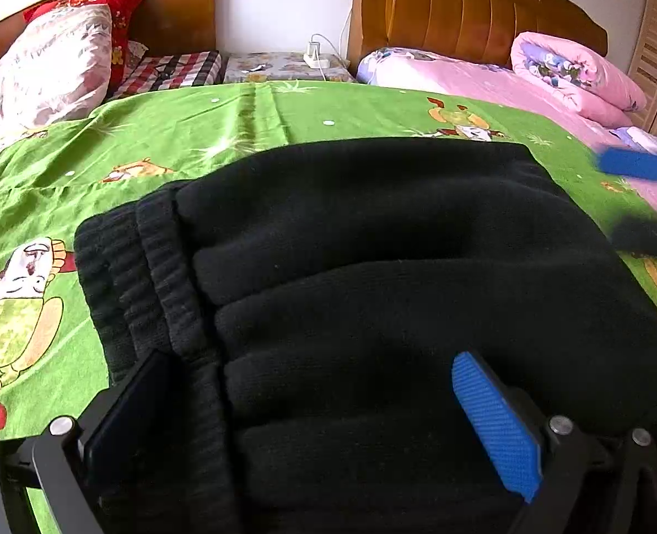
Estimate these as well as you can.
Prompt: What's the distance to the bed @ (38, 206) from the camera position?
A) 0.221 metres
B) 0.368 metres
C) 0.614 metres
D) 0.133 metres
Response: A) 0.221 metres

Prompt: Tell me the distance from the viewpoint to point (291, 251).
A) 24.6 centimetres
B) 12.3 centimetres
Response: B) 12.3 centimetres

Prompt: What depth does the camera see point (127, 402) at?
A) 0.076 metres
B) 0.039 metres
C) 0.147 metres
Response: A) 0.076 metres

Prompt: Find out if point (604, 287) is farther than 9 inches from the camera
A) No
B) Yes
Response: A) No

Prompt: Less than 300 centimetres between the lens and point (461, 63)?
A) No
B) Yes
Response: B) Yes

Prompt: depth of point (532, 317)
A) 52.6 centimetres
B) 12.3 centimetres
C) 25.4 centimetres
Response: B) 12.3 centimetres

